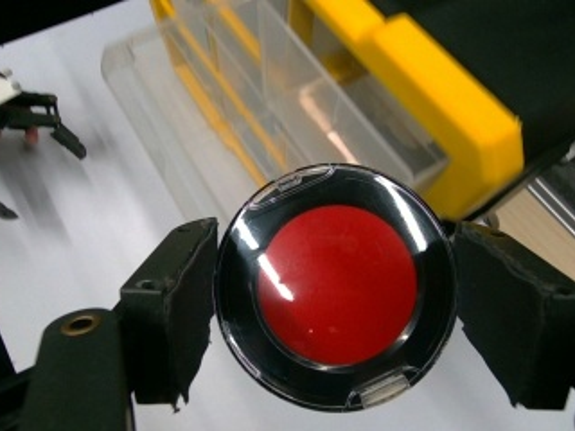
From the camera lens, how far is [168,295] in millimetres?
66

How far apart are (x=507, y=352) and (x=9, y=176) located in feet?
1.79

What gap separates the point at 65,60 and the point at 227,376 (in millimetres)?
471

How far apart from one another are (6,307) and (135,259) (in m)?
0.14

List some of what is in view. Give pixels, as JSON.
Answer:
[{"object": "open drawer", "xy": [275, 115]}]

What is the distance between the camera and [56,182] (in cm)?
46.6

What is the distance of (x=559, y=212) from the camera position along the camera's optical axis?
0.49 metres

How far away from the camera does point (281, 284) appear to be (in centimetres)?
8.3

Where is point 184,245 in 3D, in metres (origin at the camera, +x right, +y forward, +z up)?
(-0.022, 0.083, -0.006)

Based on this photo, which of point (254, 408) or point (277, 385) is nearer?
point (277, 385)

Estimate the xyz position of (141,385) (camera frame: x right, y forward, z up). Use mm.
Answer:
(-26, 68, -30)

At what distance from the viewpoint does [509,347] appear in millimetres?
73

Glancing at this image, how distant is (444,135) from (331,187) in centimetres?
7.6

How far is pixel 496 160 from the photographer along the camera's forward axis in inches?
5.17

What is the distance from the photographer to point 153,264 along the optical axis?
75mm

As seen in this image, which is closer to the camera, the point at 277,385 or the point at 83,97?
the point at 277,385

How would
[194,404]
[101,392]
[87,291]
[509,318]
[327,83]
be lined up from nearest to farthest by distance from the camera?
[101,392] < [509,318] < [327,83] < [194,404] < [87,291]

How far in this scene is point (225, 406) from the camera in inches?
14.78
